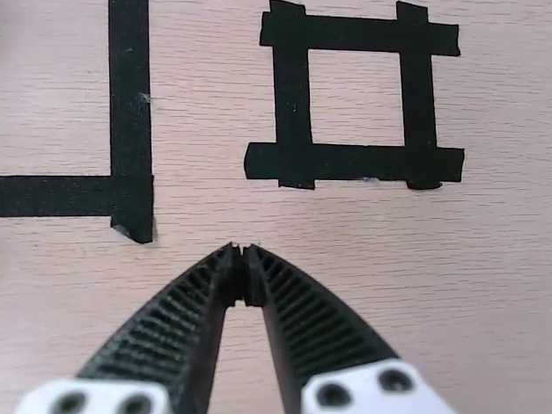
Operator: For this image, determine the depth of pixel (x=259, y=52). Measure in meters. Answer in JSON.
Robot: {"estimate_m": 0.206}
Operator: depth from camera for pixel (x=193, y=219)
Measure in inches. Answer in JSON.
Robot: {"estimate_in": 7.6}
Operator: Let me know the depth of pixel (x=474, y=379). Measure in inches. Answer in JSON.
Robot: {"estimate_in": 8.1}
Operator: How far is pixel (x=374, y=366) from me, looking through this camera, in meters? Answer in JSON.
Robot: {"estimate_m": 0.083}
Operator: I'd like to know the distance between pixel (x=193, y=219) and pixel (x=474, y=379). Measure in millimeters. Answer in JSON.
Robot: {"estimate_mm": 163}
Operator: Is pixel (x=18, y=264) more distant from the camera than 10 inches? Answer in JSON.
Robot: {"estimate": false}
